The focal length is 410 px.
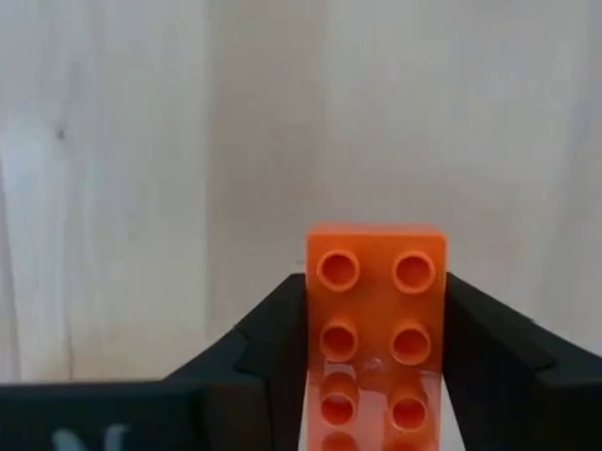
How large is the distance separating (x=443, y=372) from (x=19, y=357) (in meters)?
0.206

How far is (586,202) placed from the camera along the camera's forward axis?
0.149 metres

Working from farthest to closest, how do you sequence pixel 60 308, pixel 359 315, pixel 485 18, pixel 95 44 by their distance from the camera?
pixel 60 308, pixel 95 44, pixel 485 18, pixel 359 315

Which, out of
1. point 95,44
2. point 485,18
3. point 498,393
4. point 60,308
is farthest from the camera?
point 60,308

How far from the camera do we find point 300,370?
8.6 centimetres

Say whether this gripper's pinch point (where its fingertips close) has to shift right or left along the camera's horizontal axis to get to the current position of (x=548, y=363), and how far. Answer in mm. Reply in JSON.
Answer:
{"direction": "right", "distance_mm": 21}

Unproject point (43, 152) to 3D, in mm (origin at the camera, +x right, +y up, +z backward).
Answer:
(-110, 31, -179)

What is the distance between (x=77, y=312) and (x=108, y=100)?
0.321ft

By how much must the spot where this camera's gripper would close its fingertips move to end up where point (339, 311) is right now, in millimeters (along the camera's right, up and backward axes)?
(-9, 0, 21)

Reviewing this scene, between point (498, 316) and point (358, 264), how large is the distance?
0.029 meters

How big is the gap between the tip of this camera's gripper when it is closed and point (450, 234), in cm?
6.9

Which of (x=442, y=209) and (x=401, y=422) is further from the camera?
(x=442, y=209)

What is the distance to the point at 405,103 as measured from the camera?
0.500 feet

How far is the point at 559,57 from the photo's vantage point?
0.140 meters

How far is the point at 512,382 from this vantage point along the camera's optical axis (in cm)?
6.3

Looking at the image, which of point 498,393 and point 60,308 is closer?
point 498,393

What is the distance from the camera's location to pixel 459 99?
14.9 cm

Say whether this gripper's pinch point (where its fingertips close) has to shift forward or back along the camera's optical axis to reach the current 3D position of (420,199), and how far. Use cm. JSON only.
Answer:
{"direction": "forward", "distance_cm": 5.1}

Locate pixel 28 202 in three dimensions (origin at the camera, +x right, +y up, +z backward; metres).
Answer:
(-0.120, 0.010, -0.185)

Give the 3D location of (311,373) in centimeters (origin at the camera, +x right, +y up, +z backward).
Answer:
(0.3, -3.3, -8.9)

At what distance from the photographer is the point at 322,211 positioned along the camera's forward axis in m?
0.166

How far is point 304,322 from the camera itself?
86 mm

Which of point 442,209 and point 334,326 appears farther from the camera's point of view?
point 442,209

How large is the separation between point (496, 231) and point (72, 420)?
155 millimetres

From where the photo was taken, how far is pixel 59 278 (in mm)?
191

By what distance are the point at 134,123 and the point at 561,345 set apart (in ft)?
0.542

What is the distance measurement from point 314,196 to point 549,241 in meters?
0.095
